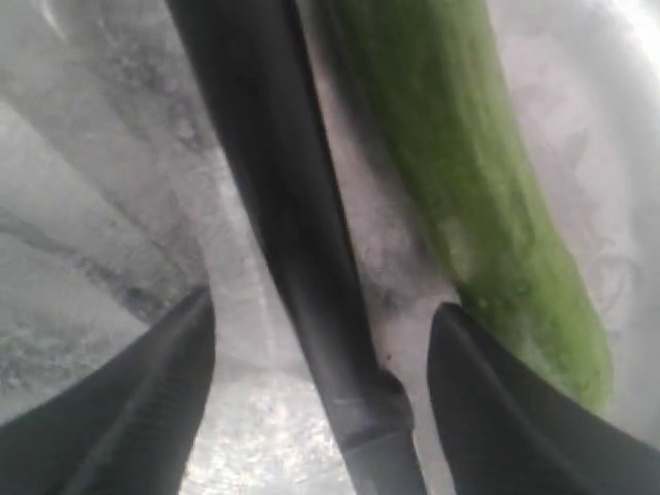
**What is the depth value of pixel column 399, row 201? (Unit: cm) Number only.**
12.7

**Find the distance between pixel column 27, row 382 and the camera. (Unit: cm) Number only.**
12.6

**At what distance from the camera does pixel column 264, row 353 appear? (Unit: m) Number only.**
0.137

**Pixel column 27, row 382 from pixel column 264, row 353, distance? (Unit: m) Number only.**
0.058

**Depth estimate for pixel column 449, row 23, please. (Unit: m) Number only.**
0.098

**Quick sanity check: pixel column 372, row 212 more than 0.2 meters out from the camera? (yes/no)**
No.

